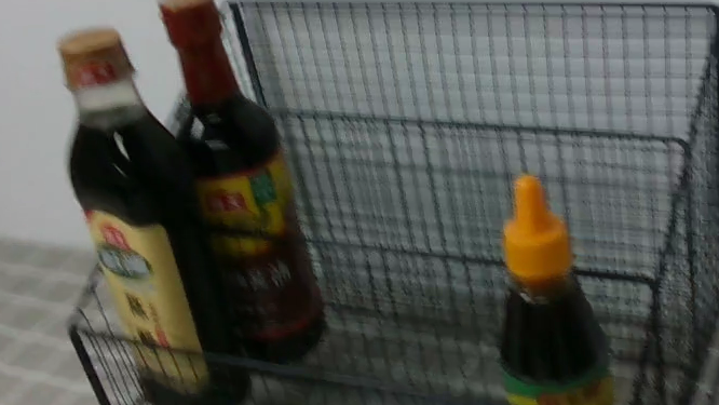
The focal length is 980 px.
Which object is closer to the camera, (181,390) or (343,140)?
(181,390)

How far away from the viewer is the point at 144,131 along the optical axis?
563 mm

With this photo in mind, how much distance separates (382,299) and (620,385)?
8.63 inches

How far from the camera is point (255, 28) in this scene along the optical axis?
2.473 ft

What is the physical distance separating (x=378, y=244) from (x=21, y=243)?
439 mm

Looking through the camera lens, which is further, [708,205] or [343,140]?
[343,140]

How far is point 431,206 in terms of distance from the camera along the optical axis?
751 mm

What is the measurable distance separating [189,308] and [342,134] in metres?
0.213

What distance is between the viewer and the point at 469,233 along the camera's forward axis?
0.745 meters

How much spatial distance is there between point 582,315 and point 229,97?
0.792 ft

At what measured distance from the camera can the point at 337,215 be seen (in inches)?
31.37

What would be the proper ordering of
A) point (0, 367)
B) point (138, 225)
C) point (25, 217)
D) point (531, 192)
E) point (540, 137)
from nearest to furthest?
point (531, 192)
point (138, 225)
point (540, 137)
point (0, 367)
point (25, 217)

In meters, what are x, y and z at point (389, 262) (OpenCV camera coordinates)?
(0.024, 0.049, 0.794)

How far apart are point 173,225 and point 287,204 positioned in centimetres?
7.4

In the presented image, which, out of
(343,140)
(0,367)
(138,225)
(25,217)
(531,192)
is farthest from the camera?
(25,217)

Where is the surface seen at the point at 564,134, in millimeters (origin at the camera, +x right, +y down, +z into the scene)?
(139, -47, 657)

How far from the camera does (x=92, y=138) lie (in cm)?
55.7

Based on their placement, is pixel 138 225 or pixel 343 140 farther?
pixel 343 140

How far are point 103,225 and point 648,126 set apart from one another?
34.7 centimetres

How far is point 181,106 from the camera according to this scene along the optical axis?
0.620 m

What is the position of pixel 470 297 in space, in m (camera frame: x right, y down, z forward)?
(0.088, 0.076, 0.774)

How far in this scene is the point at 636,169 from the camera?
2.149 feet

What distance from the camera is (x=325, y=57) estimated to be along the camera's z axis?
0.736 meters
